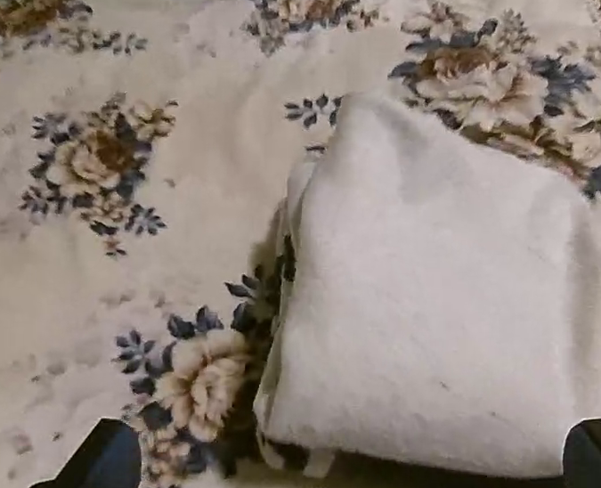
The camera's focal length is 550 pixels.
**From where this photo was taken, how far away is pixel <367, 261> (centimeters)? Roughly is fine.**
29 cm.

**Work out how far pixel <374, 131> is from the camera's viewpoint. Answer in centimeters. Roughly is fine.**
35 cm.

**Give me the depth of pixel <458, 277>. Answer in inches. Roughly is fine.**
11 in.

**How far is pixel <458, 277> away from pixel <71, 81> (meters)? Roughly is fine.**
0.57 m.

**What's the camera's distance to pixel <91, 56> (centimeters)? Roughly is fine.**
67 cm.

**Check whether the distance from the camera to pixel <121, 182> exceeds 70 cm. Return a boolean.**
False

